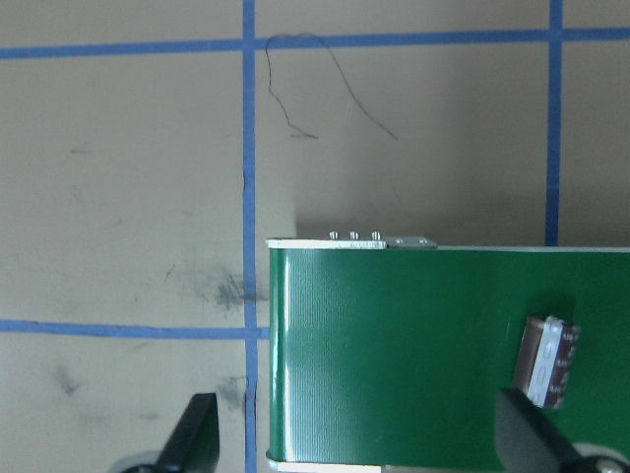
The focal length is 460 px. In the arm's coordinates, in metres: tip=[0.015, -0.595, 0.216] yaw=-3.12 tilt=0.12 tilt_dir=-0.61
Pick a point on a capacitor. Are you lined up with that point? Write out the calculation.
Capacitor: pixel (549, 337)
Going straight down, the gripper lands at: (357, 314)
Gap right in the picture ≈ 0.121 m
Gap up in the picture ≈ -0.012 m
Picture right, in the arm's axes = (cos(yaw), sin(yaw)) = (cos(-3.12), sin(-3.12)) = (-1.000, -0.022)
Picture up, in the arm's axes = (-sin(yaw), cos(yaw)) = (0.022, -1.000)
Move = gap right × picture right + gap up × picture up = 0.121 × (-1.000, -0.022) + (-0.012) × (0.022, -1.000) = (-0.121, 0.009) m
New position = tip + move = (0.015, -0.595) + (-0.121, 0.009) = (-0.106, -0.586) m
Distance to move = √((-0.121)² + 0.009²) = 0.121 m
Lined up (within 0.02 m)? 0.121 ≥ 0.02, so no
